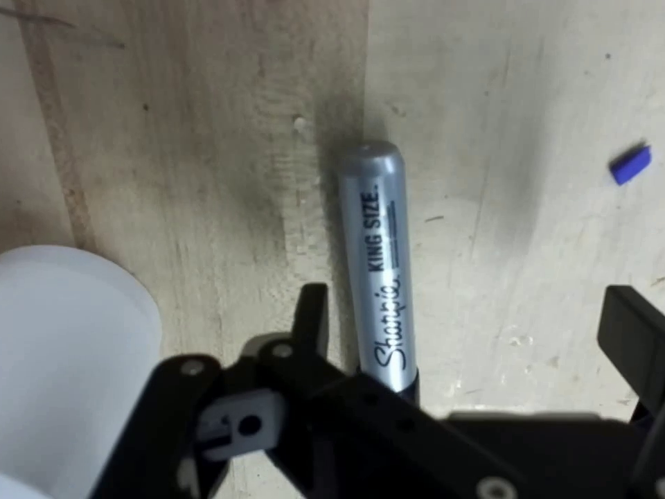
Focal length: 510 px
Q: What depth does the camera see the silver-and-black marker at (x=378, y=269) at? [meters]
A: approximately 0.162 meters
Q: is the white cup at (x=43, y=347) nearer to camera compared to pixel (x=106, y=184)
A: yes
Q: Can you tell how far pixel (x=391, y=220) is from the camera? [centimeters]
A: approximately 15.4 centimeters
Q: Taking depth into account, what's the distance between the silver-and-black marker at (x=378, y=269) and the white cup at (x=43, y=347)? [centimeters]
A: approximately 9.4 centimeters
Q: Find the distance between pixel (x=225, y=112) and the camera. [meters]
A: approximately 0.155 meters
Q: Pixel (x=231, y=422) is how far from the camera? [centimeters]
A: approximately 11.3 centimeters
